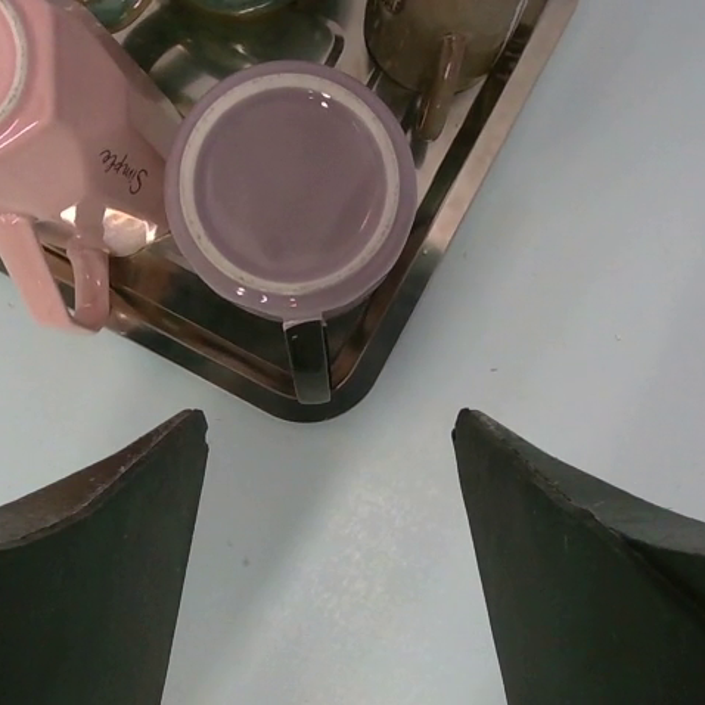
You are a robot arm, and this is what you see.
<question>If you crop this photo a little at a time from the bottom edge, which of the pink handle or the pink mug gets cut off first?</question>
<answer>The pink handle</answer>
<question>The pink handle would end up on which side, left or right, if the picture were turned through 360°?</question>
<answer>Left</answer>
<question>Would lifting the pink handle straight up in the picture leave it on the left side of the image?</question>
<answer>Yes</answer>
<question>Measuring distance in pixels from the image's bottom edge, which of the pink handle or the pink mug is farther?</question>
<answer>The pink mug</answer>
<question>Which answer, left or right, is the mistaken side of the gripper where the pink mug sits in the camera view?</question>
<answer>Right</answer>
